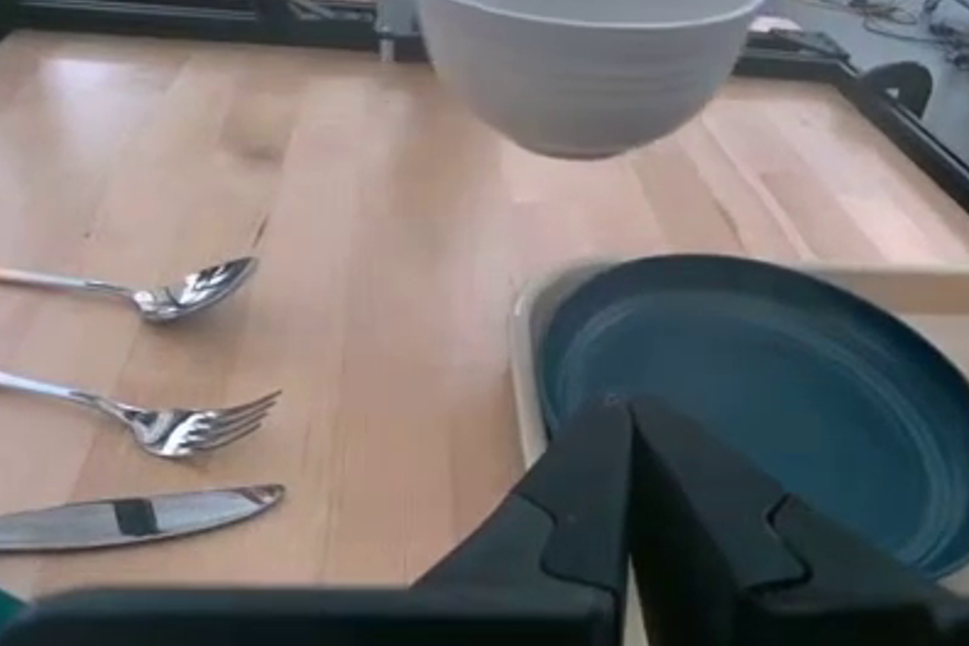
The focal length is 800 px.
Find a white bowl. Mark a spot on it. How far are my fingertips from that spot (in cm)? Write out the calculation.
Where the fingertips would meet: at (619, 440), depth ≈ 10.9 cm
White bowl: at (590, 33), depth ≈ 28.1 cm
Ahead = object depth − fingertip depth = 28.1 − 10.9 = 17.2 cm
Right of the fingertips ≈ 0.7 cm
Down from the fingertips ≈ -11.5 cm
Distance = √(ahead² + right² + down²) = √(17.2² + 0.7² + (-11.5)²) = 20.7 cm
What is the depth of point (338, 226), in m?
0.458
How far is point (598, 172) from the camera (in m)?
0.547
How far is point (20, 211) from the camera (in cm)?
43.6
